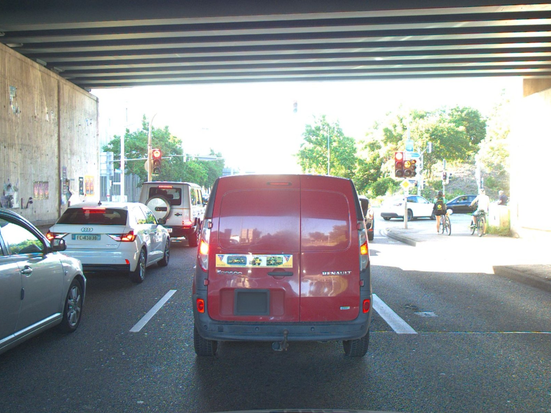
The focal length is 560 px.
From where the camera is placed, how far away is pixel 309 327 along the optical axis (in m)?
4.93

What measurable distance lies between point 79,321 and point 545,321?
5.84 m

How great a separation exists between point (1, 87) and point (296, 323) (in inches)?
427

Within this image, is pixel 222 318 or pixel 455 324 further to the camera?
pixel 455 324

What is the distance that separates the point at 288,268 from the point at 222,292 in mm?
629

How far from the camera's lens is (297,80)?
1878cm

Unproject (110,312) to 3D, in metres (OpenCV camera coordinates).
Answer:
(-2.26, 1.39, 7.66)

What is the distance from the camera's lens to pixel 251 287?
199 inches

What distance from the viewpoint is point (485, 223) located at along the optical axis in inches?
781

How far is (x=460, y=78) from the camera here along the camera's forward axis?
18217mm

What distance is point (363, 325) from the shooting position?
509 centimetres

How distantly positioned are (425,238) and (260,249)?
15624 millimetres

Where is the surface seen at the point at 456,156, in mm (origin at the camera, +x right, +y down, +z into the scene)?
(23346, -6190, 71288)

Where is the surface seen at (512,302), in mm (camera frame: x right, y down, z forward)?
(3682, 1415, 8600)

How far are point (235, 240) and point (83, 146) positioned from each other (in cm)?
1484

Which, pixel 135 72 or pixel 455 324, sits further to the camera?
pixel 135 72

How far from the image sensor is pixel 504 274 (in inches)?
462

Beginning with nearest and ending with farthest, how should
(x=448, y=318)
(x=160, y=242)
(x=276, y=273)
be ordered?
(x=276, y=273)
(x=448, y=318)
(x=160, y=242)

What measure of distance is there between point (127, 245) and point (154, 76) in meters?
10.0

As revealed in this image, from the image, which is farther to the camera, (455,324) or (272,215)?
(455,324)

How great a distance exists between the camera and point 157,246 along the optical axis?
11432 mm

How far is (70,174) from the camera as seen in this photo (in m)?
17.3

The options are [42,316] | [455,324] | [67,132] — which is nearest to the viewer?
[42,316]
